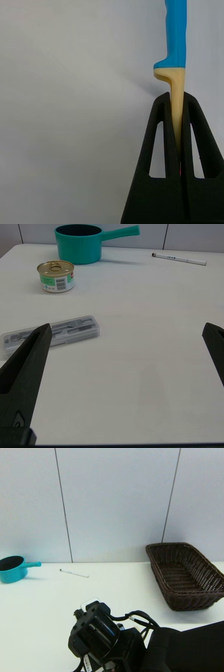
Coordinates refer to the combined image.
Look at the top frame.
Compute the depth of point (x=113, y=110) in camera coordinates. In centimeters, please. about 14.7 centimeters
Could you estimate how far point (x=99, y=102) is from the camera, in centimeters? about 14.9 centimeters
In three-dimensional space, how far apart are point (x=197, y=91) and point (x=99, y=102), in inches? about 2.3 inches
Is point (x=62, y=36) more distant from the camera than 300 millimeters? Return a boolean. false
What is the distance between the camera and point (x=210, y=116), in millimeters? about 139 millimeters
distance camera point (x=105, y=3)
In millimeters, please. about 159 millimeters
